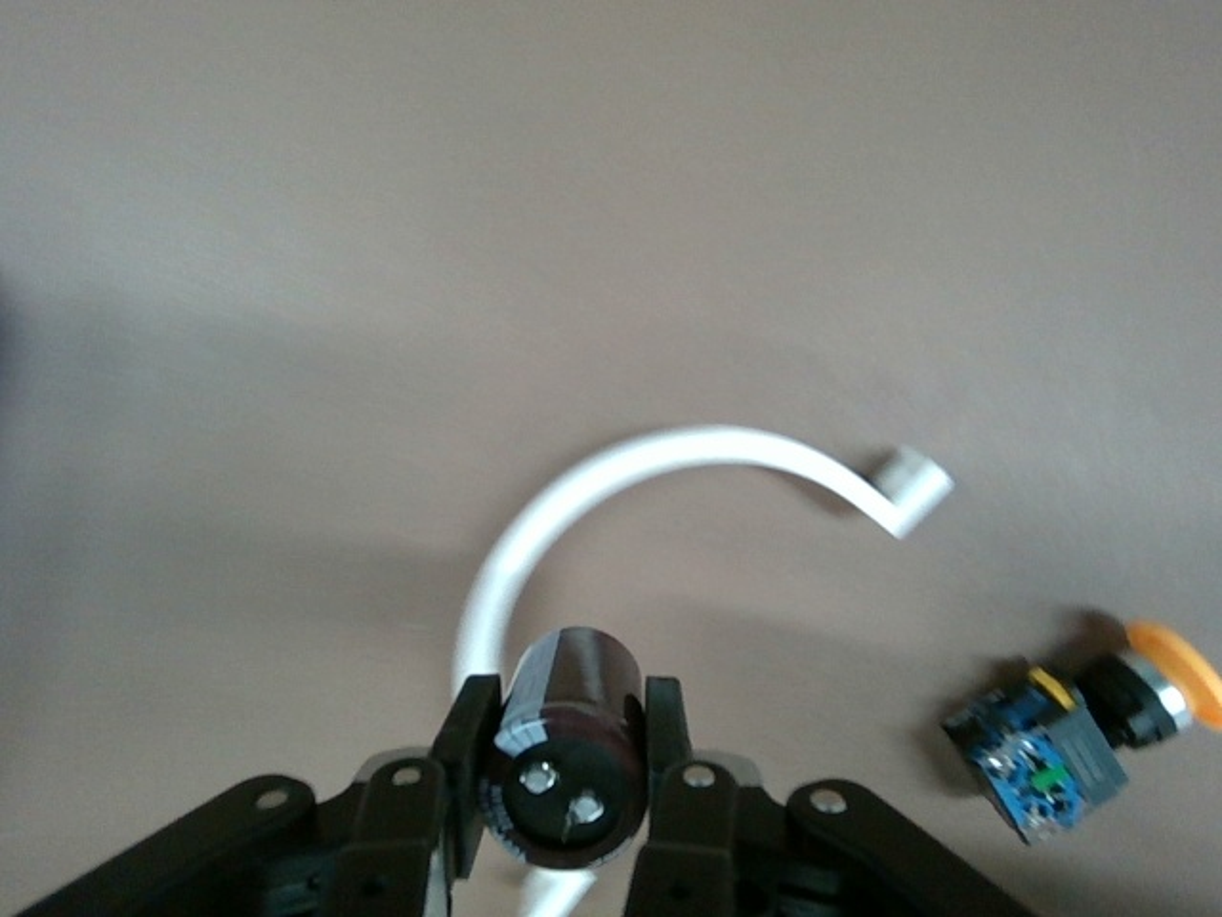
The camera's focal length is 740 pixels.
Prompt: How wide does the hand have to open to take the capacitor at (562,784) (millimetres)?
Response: Around 26 mm

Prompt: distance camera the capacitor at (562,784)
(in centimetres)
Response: Around 12.4 cm

